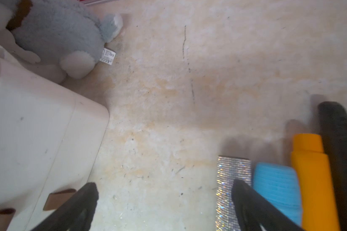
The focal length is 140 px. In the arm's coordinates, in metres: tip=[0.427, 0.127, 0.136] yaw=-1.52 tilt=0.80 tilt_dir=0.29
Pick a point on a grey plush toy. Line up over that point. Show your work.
Grey plush toy: at (57, 33)
Where the gripper would land: (183, 177)
Error right in the image ≈ -0.180 m
Error up in the image ≈ 0.199 m
Image right, in the arm's axes = (cos(yaw), sin(yaw)) = (cos(-1.52), sin(-1.52)) = (0.051, -0.999)
Image up, in the arm's axes = (-sin(yaw), cos(yaw)) = (0.999, 0.051)
Move = error right × image right + error up × image up = -0.180 × (0.051, -0.999) + 0.199 × (0.999, 0.051) = (0.190, 0.190) m
Target = tip + move = (0.427, 0.127) + (0.190, 0.190) = (0.617, 0.317) m
Length of the move = √(0.190² + 0.190²) = 0.269 m
Lined up to begin with (within 0.02 m)? 0.269 ≥ 0.02, so no
